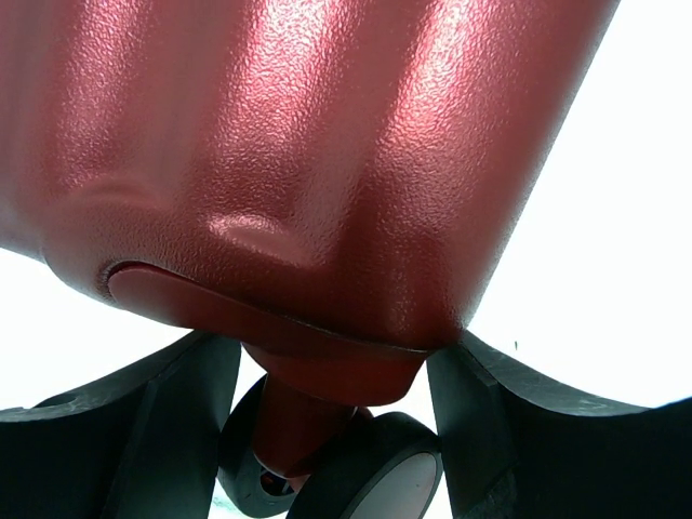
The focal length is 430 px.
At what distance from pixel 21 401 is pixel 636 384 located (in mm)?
521

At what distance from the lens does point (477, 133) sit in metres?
0.089

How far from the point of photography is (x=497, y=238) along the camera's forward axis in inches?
3.95

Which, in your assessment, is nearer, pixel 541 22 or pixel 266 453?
pixel 541 22

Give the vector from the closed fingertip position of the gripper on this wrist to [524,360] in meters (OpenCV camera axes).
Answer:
(0.137, 0.054, 0.169)

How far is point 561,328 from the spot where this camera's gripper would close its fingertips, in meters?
0.230

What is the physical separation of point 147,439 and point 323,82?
76 mm

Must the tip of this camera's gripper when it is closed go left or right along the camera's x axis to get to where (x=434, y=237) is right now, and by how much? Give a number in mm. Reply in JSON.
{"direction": "right", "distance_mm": 24}

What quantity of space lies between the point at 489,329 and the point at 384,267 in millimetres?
247

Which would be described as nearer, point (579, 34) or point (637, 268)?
point (579, 34)

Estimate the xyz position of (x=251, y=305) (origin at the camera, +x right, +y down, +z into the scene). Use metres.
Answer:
(-0.022, 0.010, 0.099)

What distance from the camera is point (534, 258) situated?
1.000ft

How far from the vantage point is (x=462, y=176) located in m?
0.091

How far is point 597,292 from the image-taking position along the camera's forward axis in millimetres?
302

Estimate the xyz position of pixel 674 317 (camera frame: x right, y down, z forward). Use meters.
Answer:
(0.230, 0.039, 0.298)

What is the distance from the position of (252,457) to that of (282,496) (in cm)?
2.1

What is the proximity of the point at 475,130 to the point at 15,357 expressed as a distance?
453 mm

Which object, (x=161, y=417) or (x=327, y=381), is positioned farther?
(x=327, y=381)

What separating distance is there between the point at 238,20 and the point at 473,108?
51 mm

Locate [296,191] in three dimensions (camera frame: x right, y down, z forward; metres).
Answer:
(-0.011, -0.015, 0.092)

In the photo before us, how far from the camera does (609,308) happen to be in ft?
0.996

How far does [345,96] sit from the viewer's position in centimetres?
8.7

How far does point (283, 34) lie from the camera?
85mm

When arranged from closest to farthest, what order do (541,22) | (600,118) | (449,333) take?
1. (541,22)
2. (449,333)
3. (600,118)

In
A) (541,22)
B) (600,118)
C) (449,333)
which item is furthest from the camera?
(600,118)

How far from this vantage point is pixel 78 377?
0.376 metres

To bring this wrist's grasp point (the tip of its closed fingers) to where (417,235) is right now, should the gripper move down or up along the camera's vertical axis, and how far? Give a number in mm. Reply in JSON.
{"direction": "up", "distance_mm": 25}
